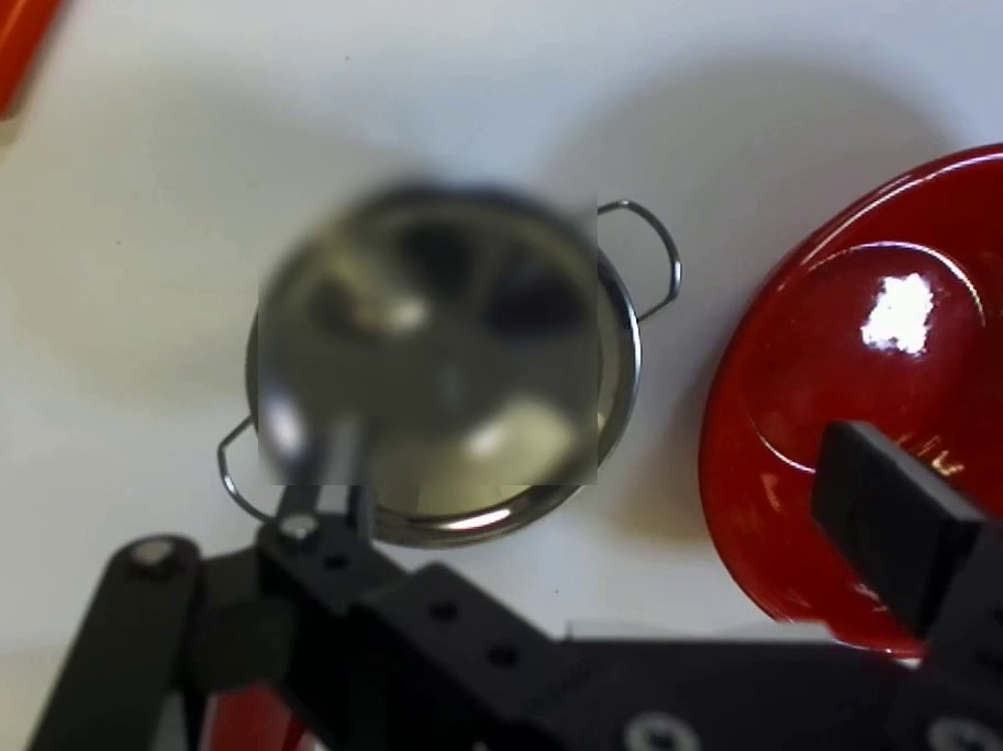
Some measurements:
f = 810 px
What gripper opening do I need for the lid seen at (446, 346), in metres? 0.101 metres
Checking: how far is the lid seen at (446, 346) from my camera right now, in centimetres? 20.3 centimetres
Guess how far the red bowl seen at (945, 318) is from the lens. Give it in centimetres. 28.1 centimetres
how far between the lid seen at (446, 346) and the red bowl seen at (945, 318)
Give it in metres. 0.192 metres
